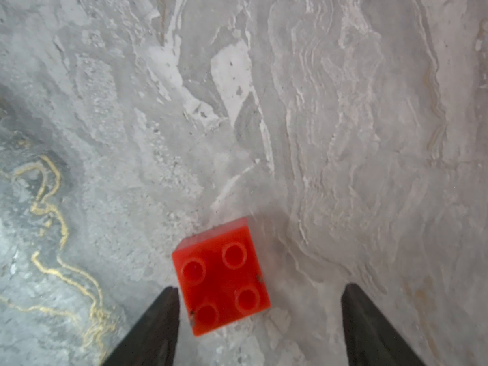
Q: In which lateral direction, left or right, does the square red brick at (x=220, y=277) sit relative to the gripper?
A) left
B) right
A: A) left
